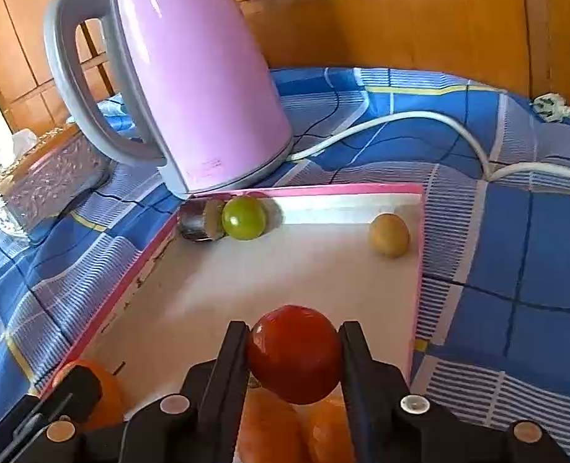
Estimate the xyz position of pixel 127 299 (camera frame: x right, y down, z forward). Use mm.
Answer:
(-109, 47, 245)

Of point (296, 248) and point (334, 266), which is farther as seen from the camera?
point (296, 248)

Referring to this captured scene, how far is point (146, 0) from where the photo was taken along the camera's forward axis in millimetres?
253

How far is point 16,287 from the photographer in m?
0.36

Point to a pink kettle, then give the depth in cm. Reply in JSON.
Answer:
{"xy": [176, 76], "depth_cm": 29.0}

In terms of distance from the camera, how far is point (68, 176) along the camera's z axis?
17.95 inches

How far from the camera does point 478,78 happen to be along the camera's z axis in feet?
1.20

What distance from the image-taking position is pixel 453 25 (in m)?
0.34

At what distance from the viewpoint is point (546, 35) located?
292mm

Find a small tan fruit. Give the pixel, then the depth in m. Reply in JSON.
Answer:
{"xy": [387, 234], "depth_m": 0.227}

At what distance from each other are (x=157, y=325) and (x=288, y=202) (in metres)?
0.13

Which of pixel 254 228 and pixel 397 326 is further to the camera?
pixel 254 228

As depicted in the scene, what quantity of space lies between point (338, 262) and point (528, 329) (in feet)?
0.41

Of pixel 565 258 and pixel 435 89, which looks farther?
pixel 435 89

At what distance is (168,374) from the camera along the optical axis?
0.679 feet

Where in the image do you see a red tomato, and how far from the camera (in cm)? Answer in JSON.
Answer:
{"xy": [294, 352], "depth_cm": 10.2}

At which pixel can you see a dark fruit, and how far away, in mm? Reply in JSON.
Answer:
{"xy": [198, 222], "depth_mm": 281}

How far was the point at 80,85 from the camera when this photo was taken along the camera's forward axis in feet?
0.83

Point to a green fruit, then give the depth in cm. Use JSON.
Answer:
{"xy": [243, 217], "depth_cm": 27.6}

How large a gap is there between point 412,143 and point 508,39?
0.563ft

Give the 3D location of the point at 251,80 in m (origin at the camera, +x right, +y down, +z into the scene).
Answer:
(-0.030, -0.135, 0.323)

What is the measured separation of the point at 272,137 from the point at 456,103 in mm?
202
